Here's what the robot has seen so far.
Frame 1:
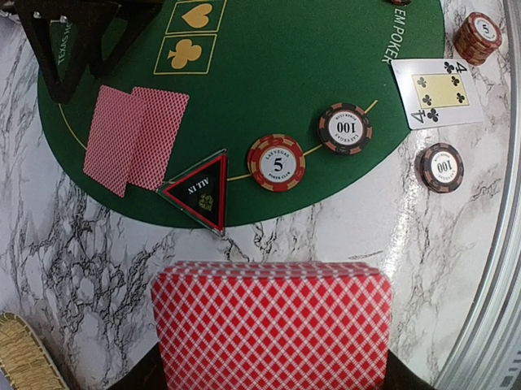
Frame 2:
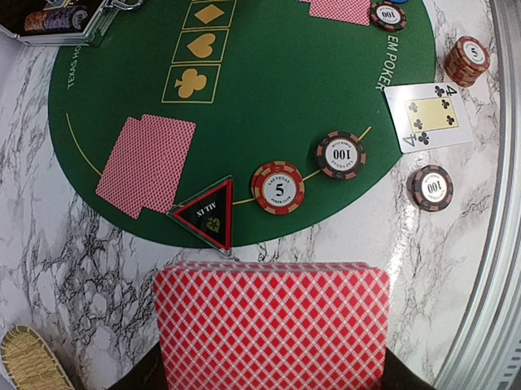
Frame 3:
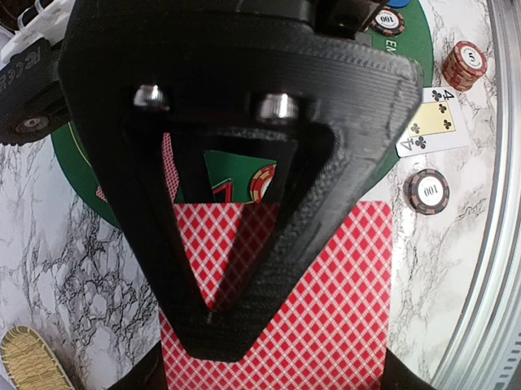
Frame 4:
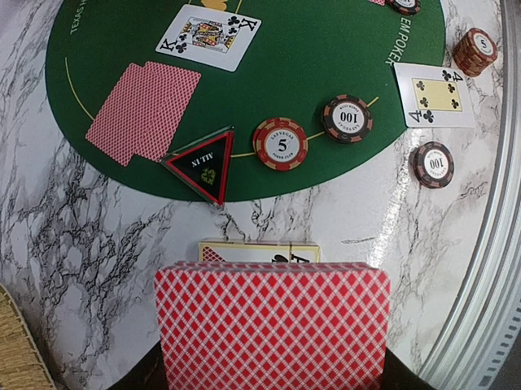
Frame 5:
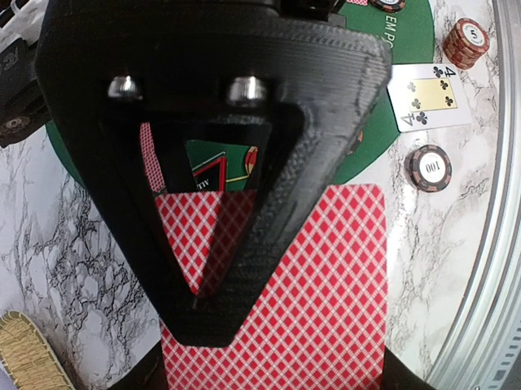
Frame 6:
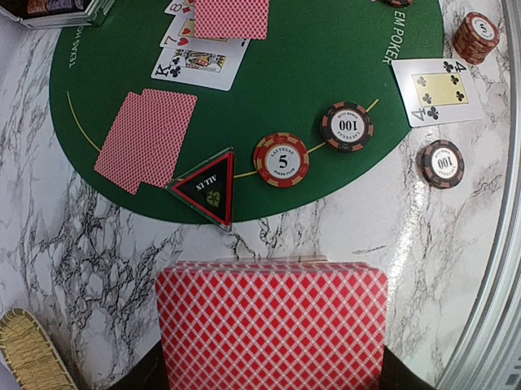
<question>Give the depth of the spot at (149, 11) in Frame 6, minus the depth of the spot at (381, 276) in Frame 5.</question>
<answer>7.2 inches</answer>
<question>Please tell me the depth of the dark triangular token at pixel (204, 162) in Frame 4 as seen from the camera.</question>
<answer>8.5 inches</answer>
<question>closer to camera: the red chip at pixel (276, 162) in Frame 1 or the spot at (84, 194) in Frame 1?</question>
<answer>The red chip at pixel (276, 162) in Frame 1</answer>
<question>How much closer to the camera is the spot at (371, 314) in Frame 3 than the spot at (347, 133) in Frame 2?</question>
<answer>6.0 inches</answer>
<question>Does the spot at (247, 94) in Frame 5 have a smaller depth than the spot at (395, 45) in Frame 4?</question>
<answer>Yes</answer>
